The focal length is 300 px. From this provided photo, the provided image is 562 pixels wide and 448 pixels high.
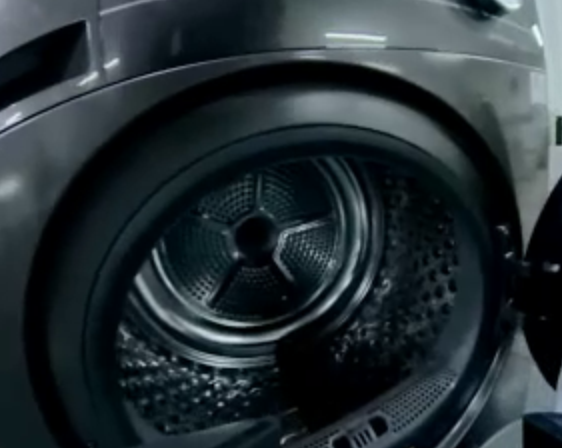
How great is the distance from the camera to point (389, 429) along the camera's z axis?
0.994ft

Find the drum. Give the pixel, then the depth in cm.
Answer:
[249, 263], 69.8 cm

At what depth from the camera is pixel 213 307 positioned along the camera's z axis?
698 millimetres

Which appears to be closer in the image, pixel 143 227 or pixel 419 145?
pixel 143 227

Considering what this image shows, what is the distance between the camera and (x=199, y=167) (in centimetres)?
18.7

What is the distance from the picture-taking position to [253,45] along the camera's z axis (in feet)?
0.547

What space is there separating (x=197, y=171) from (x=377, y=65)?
12.7 centimetres

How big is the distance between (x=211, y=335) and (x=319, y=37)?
0.644 m

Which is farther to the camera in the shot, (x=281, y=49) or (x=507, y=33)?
(x=507, y=33)

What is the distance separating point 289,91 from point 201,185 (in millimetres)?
77

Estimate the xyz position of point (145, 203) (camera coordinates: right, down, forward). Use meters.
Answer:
(-0.079, -0.013, 0.184)

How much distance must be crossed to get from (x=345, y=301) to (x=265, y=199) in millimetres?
305

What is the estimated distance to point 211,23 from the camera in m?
0.161

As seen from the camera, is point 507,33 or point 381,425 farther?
point 381,425

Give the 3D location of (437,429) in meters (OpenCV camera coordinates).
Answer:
(0.183, 0.267, 0.298)

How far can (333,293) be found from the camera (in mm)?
725

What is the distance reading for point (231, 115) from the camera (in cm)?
18.4

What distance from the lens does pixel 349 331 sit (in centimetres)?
68.3
